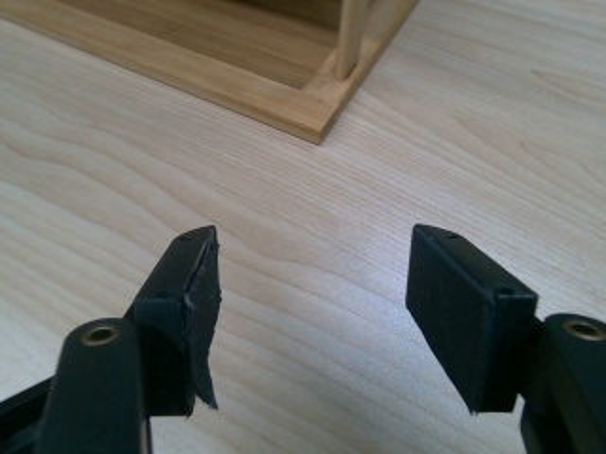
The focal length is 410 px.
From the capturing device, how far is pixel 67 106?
0.684 feet

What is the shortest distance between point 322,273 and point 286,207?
0.113 feet

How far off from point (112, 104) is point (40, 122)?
0.122 ft

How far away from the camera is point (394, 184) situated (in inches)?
7.36

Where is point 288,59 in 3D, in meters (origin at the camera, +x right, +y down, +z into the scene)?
(-0.008, -0.091, 0.222)

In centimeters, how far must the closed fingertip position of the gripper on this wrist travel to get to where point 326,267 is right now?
5.3

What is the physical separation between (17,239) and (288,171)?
0.396ft

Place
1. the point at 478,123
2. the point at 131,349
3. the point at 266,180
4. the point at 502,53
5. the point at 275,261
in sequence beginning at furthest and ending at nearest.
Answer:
the point at 502,53
the point at 478,123
the point at 266,180
the point at 275,261
the point at 131,349

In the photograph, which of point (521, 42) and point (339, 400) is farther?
point (521, 42)

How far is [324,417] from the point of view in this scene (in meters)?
0.137

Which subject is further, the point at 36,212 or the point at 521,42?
the point at 521,42

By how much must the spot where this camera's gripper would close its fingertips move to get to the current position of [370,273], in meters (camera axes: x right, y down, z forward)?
(0.024, 0.012, 0.051)

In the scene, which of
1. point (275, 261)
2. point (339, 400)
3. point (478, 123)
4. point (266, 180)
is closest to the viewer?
point (339, 400)

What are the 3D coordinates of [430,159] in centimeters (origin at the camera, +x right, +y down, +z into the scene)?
(5.9, -3.1, 19.5)

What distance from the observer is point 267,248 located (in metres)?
0.168

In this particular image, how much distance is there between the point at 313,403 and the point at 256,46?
18.6cm

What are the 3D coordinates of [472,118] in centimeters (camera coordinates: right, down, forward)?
(8.4, -5.4, 20.9)

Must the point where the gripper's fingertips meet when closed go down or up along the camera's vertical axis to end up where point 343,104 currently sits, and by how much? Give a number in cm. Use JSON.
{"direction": "up", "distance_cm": 6.7}

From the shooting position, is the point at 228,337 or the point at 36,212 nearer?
the point at 228,337

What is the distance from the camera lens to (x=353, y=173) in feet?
0.623

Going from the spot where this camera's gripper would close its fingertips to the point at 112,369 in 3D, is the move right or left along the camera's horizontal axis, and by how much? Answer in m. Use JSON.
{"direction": "left", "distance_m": 0.029}

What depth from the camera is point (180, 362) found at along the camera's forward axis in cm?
7.0

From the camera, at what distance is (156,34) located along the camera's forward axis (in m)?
0.233

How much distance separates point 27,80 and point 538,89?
10.87 inches

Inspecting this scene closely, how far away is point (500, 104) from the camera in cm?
21.5

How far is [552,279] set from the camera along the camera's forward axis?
16.5 cm

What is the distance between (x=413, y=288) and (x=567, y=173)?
0.450ft
